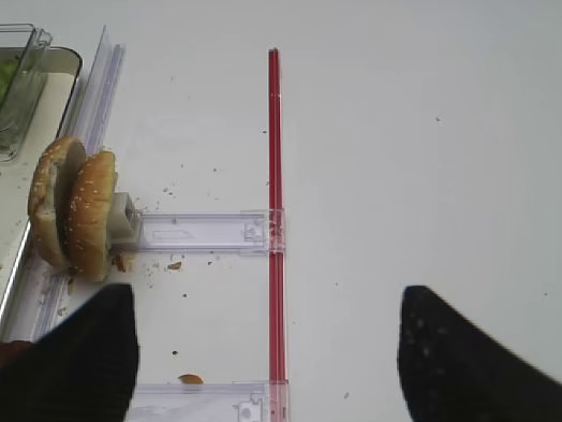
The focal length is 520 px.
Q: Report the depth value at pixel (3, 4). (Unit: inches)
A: 23.1
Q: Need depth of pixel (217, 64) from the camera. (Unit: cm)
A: 53.4
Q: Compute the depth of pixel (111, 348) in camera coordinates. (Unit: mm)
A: 105
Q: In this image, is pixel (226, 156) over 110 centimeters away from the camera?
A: nope
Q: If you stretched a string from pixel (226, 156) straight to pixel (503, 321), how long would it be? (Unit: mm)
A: 255
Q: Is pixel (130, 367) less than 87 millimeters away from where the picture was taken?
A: nope
